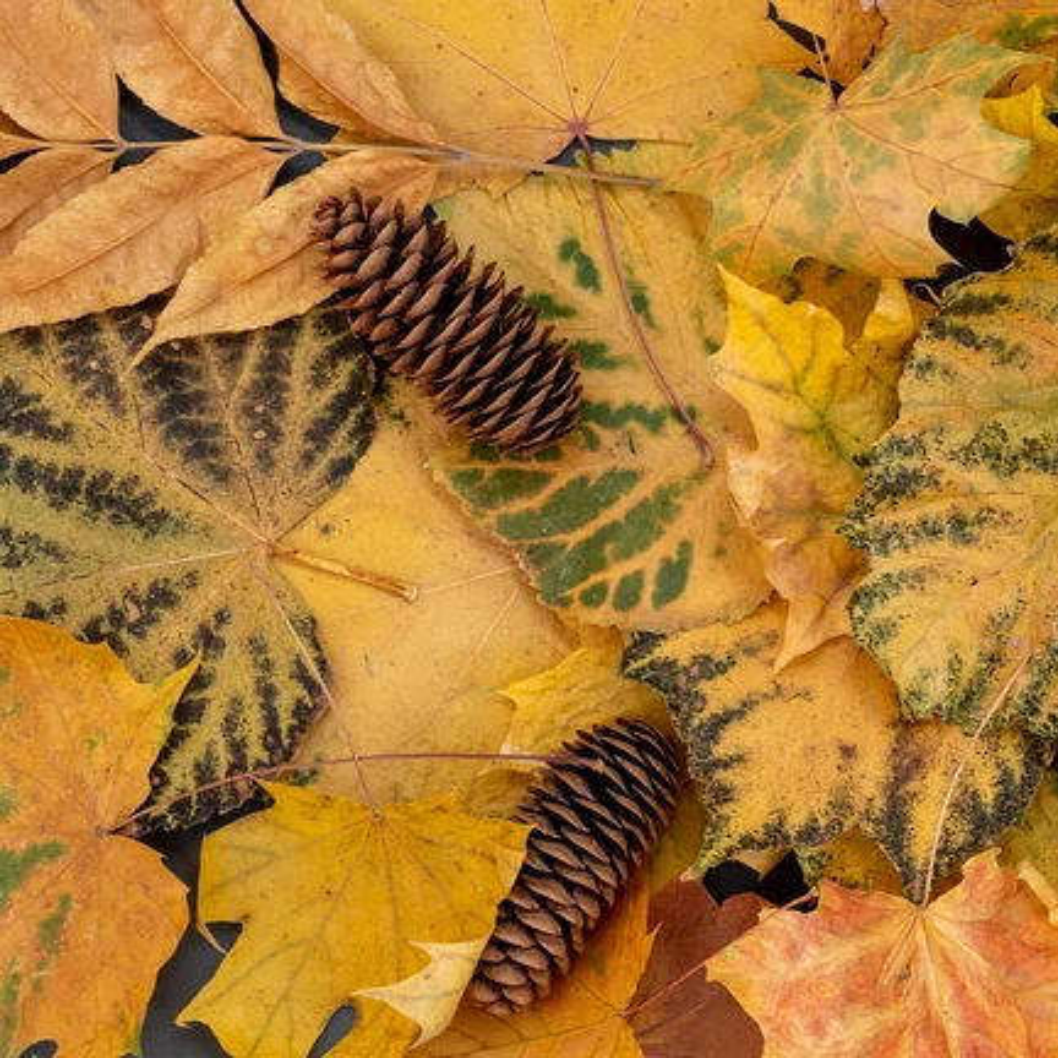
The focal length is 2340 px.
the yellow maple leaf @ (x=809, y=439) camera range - 27.8 in.
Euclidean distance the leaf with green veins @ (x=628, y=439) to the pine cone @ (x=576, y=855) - 5.1 in.
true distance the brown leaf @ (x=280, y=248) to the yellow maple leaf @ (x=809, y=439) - 6.9 in.
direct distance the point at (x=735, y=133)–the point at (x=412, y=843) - 9.5 in.
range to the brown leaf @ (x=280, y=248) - 28.6 in.
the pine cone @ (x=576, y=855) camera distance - 28.4 in.
